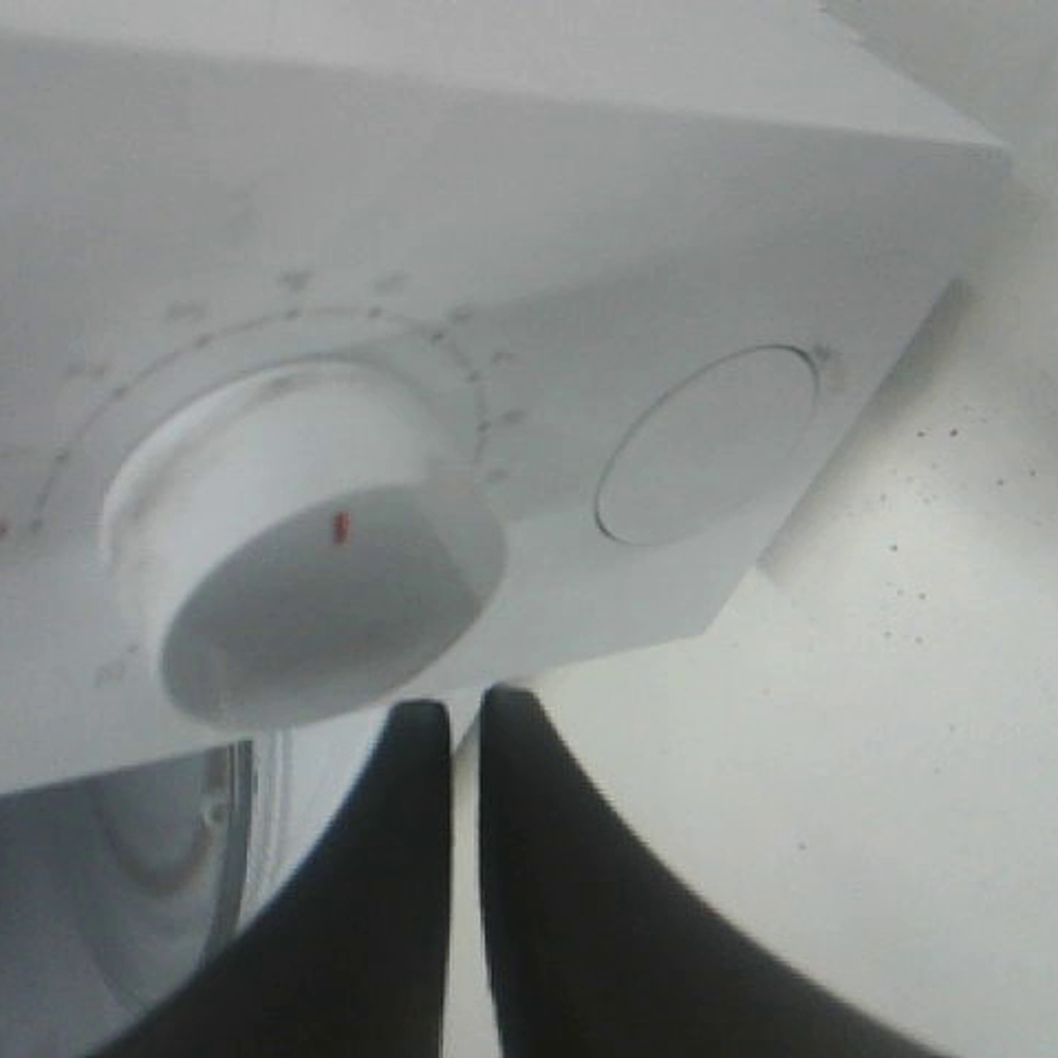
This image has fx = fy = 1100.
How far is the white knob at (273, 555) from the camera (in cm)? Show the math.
Real span ≈ 3.3 cm
Endpoints: (133, 621), (467, 465)
Span in the image = √((467 − 133)² + (621 − 465)²) = 369 px
Distance from the camera = focal length × real span ÷ span in the image = 1100 × 3.3 ÷ 369 = 9.8 cm
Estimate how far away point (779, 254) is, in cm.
12.0
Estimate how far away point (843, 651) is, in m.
0.173
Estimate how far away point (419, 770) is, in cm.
9.9
